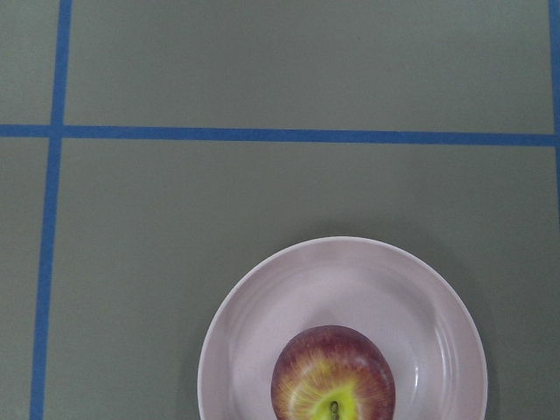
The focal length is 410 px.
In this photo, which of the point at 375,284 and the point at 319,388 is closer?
the point at 319,388

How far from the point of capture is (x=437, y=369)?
298 mm

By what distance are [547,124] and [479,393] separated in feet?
0.705

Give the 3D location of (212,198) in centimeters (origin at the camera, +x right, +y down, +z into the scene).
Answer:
(-5.3, -1.1, 31.7)

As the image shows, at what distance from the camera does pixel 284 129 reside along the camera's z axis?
32.2 centimetres

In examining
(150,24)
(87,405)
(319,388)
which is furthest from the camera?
(150,24)

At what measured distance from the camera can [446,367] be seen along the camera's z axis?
0.972ft

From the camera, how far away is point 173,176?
318 millimetres

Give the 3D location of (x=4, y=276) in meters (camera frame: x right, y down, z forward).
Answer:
(-0.211, 0.050, 0.310)

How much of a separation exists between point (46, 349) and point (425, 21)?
0.395 meters

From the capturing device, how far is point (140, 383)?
0.305 metres

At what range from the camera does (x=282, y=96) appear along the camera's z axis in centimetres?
32.5

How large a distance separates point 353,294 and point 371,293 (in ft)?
0.045

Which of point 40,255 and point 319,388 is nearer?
point 319,388

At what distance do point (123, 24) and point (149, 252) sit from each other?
7.31 inches

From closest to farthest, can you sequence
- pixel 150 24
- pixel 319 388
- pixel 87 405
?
pixel 319 388 → pixel 87 405 → pixel 150 24

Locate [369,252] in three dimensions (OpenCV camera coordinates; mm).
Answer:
(65, 29, 293)

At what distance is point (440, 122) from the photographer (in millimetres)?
325

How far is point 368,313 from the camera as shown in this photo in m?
0.305

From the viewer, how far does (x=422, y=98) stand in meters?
0.326

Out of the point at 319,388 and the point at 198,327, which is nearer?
the point at 319,388

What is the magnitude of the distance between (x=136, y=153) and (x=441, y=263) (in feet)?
0.832

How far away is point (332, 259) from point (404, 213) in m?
0.070
